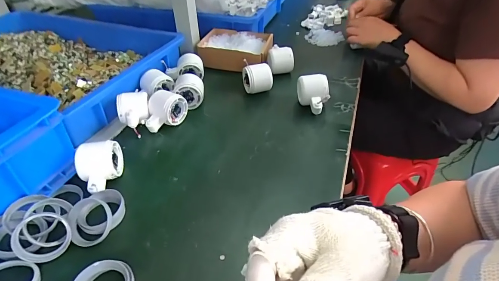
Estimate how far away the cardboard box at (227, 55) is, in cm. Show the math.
Edges: (196, 46), (268, 53)
Actual size: about 19.0 cm
Size in the image = sqrt((268 - 196)^2 + (53 - 46)^2) = 72 px
Focal length: about 300 px
Depth = focal length * actual size / size in the image = 300 * 19.0 / 72 = 79.2 cm
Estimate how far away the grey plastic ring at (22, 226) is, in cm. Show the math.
Edges: (10, 237), (71, 237)
Actual size: about 7.4 cm
Size in the image = 71 - 10 = 61 px
Depth = focal length * actual size / size in the image = 300 * 7.4 / 61 = 36.4 cm
